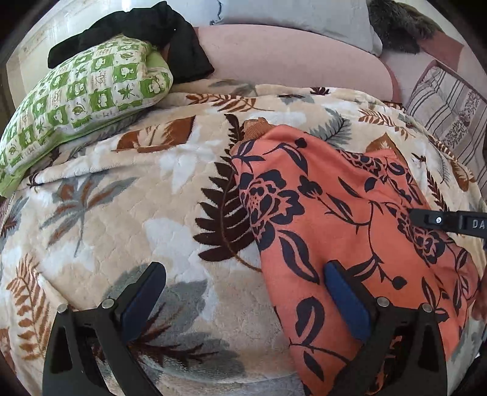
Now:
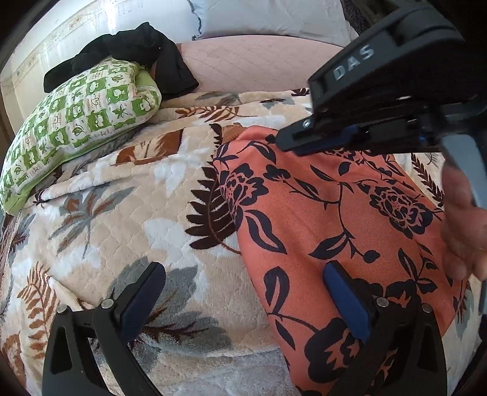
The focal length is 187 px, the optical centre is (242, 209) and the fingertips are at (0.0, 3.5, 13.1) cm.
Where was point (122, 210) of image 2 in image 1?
[120, 204]
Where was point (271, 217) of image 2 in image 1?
[308, 243]
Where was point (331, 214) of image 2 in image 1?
[361, 237]
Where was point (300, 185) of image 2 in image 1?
[334, 204]
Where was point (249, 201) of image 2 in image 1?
[283, 220]
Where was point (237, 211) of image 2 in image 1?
[266, 227]
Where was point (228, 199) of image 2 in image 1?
[251, 208]
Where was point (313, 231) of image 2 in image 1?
[345, 256]
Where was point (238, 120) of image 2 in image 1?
[257, 114]
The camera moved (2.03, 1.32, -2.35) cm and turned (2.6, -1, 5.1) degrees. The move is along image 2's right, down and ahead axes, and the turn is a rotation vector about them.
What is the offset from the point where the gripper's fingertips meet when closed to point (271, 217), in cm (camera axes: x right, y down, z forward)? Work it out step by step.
Match in image 1: (308, 243)
Lens distortion: small
Corrected for the turn = (308, 243) rotated by (-2.6, 1, -5.1) degrees = (315, 246)
Disparity in x = 315 − 271 = 44 px
Pixels from centre = 315 − 242 = 73 px
Depth = (focal length × move right − pixels from centre × move ahead) / disparity = (187 × 2.03 − 73 × (-2.35)) / 44 = (379.61 − (-171.55)) / 44 = 551.16 / 44 = 12.5 cm
Right of the camera = (x − centre x) × depth / focal length = (271 − 242) × 12.5 / 187 = 1.9 cm
Down from the camera = (y − centre y) × depth / focal length = (217 − 209) × 12.5 / 187 = 0.5 cm
From the fingertips = (right, down, depth) − fingertips = (1.9, 0.5, 12.5) − (0.0, 3.5, 13.1) = (1.9, -3.0, -0.6) cm
Between the fingers? no
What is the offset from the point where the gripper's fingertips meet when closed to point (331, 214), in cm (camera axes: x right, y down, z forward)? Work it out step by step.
Match in image 1: (361, 237)
Lens distortion: too large to triangulate
Estimated depth ≈ 13.0 cm
Right of the camera ≈ 6.7 cm
Down from the camera ≈ 0.4 cm
From the fingertips = (right, down, depth) − fingertips = (6.7, 0.4, 13.0) − (0.0, 3.5, 13.1) = (6.7, -3.1, -0.1) cm
Between the fingers? no
